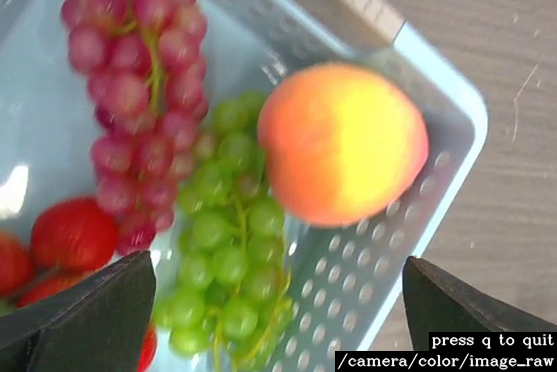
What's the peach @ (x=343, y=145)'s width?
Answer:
The peach @ (x=343, y=145): about 7.3 cm.
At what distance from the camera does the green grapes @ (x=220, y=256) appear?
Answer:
The camera is 22.4 cm from the green grapes @ (x=220, y=256).
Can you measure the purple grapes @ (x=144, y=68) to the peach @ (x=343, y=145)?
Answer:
Roughly 9.3 cm.
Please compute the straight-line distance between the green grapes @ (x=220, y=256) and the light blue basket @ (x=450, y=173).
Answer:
~11.5 cm
